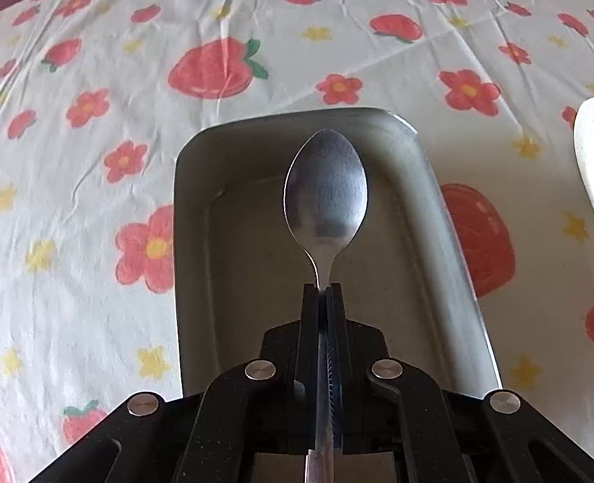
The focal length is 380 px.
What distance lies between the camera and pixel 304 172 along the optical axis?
0.131m

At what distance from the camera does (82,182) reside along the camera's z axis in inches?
9.31

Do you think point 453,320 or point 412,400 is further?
point 453,320

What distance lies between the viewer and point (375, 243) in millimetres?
211

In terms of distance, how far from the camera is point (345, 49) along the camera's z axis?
287mm

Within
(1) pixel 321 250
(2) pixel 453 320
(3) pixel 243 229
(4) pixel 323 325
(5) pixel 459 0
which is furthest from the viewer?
(5) pixel 459 0

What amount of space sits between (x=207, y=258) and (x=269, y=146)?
71 millimetres

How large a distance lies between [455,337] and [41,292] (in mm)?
244

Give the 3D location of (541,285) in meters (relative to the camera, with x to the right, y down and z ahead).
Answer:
(0.149, 0.031, 0.196)

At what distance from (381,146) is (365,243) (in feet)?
0.183

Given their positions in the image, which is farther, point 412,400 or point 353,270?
point 353,270

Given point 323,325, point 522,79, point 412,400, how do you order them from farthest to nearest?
point 522,79 → point 323,325 → point 412,400

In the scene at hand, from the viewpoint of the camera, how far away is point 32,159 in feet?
0.813

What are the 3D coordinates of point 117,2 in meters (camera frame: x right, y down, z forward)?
(-0.221, -0.276, 0.345)

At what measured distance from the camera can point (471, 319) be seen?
0.145m

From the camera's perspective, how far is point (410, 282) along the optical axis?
0.201 m

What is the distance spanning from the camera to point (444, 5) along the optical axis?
1.062 ft

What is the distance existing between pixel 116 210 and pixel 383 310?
0.176 m

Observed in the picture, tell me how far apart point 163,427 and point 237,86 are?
0.840 feet

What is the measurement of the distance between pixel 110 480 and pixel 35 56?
1.462 feet

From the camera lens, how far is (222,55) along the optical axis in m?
0.287

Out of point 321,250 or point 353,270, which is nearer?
point 321,250

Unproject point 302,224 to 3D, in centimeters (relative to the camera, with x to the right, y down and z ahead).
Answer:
(0.2, -0.6, 13.1)
